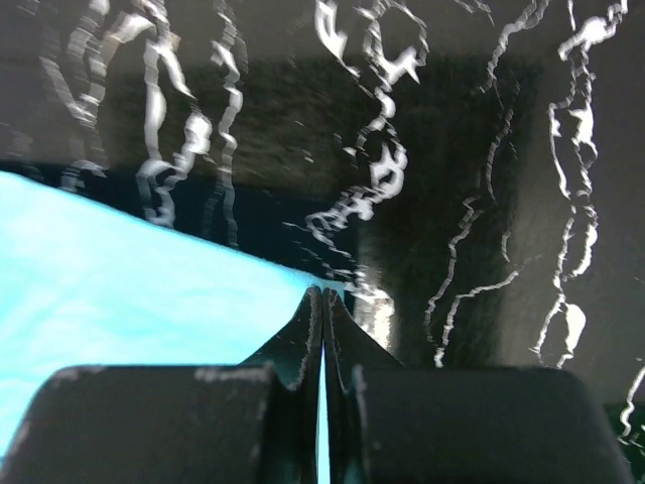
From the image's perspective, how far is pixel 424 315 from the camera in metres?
0.220

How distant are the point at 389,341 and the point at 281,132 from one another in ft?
0.431

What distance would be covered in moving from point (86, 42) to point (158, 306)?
0.516 ft

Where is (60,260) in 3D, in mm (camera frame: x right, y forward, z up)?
(-176, 258, -9)

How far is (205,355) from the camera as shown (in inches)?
10.02

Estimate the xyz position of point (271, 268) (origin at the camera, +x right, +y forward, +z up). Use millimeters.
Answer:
(-32, 231, -13)

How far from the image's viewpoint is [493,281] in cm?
20.8

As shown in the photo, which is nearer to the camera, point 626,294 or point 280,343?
point 280,343

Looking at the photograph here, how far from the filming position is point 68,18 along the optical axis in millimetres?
215

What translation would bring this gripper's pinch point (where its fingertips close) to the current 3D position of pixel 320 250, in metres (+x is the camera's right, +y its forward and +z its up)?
(-0.001, 0.073, 0.017)

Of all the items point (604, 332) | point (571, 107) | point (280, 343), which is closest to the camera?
point (280, 343)

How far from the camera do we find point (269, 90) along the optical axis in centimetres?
20.4

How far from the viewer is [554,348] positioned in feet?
0.691

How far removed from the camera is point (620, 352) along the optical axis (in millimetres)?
205

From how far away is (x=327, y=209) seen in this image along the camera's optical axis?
8.46 inches

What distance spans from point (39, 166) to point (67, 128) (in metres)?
0.034

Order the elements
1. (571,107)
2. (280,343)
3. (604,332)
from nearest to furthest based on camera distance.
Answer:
(280,343) < (571,107) < (604,332)

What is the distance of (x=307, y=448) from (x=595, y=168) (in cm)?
19.0

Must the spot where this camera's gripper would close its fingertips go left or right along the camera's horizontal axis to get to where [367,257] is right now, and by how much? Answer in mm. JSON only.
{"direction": "right", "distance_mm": 24}

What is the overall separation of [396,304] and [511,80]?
0.125 m

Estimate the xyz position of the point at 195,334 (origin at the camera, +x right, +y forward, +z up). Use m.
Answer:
(-0.084, 0.252, -0.056)

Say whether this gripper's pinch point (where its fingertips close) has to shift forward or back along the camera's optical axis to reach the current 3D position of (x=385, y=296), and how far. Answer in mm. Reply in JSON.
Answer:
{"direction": "forward", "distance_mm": 73}

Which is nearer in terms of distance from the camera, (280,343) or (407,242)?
(280,343)

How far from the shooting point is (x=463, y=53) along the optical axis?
0.183 meters

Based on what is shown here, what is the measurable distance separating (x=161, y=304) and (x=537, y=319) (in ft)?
0.727

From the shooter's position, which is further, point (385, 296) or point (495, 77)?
point (385, 296)

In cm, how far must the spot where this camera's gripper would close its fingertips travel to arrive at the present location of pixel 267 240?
8.7
